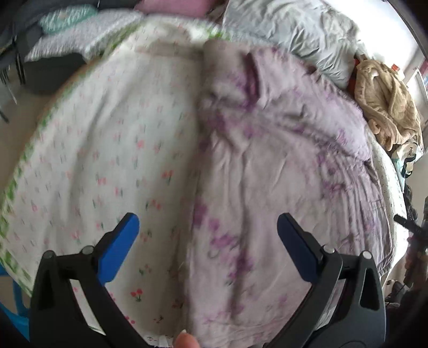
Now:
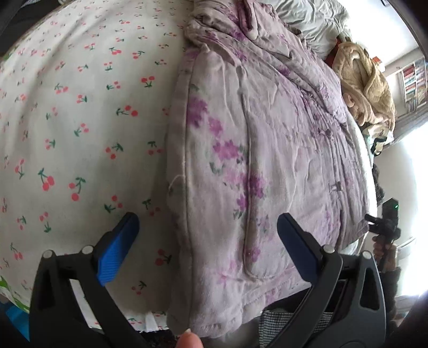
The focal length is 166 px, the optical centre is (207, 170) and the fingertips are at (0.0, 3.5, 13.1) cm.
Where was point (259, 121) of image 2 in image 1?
[257, 209]
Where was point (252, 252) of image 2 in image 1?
[237, 308]
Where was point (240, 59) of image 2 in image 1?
[248, 138]
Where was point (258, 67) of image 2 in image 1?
[266, 142]
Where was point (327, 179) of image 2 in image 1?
[336, 236]
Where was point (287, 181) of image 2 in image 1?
[279, 256]
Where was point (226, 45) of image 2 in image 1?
[235, 125]
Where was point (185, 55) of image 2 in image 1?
[197, 144]
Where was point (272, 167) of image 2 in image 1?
[265, 246]
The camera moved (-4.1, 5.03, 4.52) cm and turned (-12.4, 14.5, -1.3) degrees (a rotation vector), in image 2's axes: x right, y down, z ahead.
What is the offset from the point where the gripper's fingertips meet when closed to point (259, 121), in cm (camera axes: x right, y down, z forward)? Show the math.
Same point in image 1: (257, 209)
Lens distortion: too large to triangulate
Estimated depth ≈ 14.8 cm
Right of the camera ≈ 4.9 cm
Down from the camera ≈ -4.6 cm
Offset = (right, down, depth) - fingertips = (4.9, -4.6, 14.8) - (0.0, 3.5, 13.1) = (4.9, -8.1, 1.7) cm
Between the fingers? no
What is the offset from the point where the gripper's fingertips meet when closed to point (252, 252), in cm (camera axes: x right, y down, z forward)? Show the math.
Same point in image 1: (237, 308)
Lens distortion: too large to triangulate
Estimated depth ≈ 10.9 cm
Right of the camera ≈ 3.3 cm
Down from the camera ≈ 6.2 cm
Offset = (right, down, depth) - fingertips = (3.3, 6.2, 10.9) - (0.0, 3.5, 13.1) = (3.3, 2.7, -2.2) cm
Between the fingers? no
